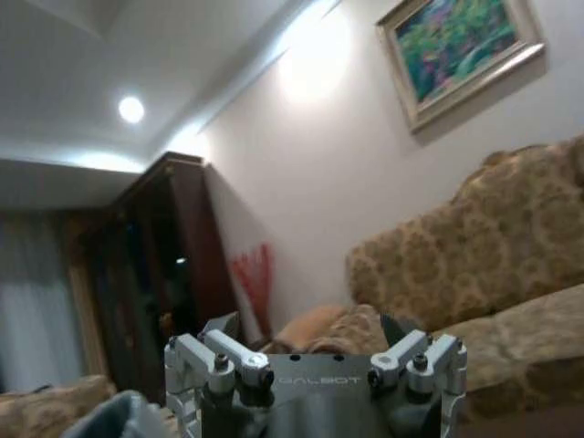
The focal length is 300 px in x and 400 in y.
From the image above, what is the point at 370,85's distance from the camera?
2.20m

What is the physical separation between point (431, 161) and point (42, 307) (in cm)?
372.9

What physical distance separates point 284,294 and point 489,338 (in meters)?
1.60

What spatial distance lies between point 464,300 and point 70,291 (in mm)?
3731

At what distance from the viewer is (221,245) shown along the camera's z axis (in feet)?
9.33

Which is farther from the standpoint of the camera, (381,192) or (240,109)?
(240,109)

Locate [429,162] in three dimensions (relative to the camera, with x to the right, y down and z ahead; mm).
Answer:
(929, -320, 2035)

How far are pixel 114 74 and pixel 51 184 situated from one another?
44.42 inches

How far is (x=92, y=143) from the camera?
2808 millimetres

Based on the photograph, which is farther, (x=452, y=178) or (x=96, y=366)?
(x=96, y=366)

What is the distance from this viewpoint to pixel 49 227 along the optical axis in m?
3.23

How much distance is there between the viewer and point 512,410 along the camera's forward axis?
40.85 inches

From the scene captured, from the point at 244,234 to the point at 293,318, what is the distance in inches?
28.96

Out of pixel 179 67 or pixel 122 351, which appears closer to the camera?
pixel 179 67

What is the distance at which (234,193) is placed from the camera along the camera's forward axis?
9.203 feet

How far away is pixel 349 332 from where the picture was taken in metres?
1.53

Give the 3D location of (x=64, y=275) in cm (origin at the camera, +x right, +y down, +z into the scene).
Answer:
(-250.2, 41.0, 321.2)

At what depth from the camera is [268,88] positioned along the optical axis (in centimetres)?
260.5

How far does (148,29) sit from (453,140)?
2199 mm

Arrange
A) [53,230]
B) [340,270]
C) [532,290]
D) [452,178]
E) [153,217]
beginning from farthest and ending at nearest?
1. [53,230]
2. [153,217]
3. [340,270]
4. [452,178]
5. [532,290]

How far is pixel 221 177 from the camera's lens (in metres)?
2.88

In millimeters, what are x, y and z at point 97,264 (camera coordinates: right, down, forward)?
(-2100, 314, 3149)

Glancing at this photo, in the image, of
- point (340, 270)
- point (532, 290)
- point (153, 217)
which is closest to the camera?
point (532, 290)
